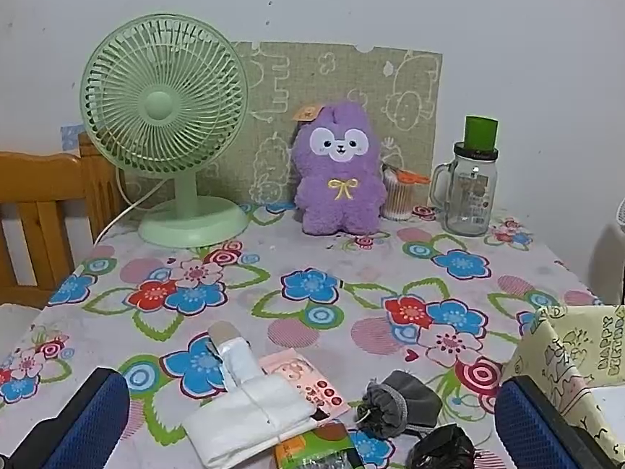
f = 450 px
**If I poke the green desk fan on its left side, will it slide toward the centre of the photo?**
yes

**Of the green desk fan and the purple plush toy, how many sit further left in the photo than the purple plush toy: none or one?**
one

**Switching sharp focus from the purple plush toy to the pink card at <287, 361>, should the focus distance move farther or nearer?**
nearer

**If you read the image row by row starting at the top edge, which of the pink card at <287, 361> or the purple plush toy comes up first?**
the purple plush toy

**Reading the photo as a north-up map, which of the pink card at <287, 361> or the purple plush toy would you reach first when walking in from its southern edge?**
the pink card

